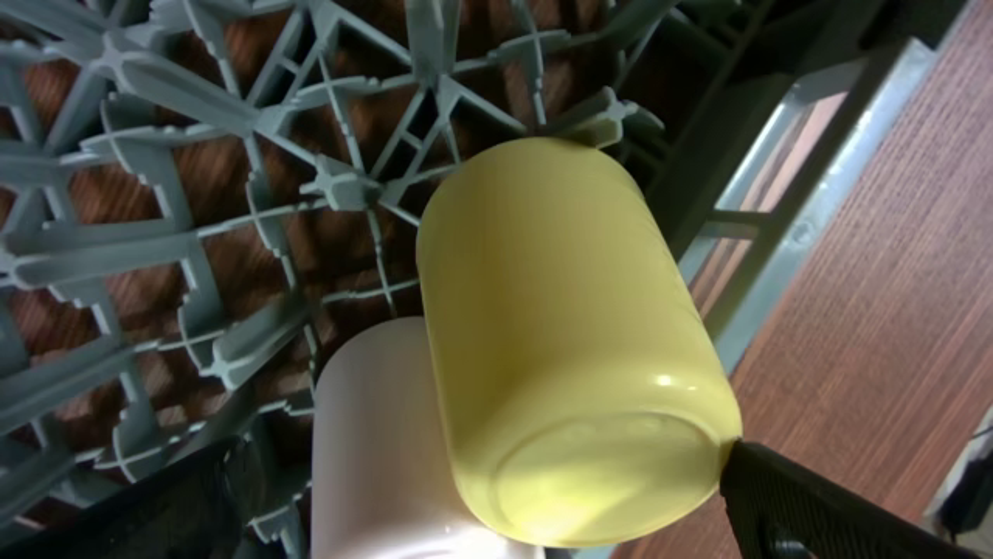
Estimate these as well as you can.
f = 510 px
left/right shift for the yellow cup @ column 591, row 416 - Right by 2cm.
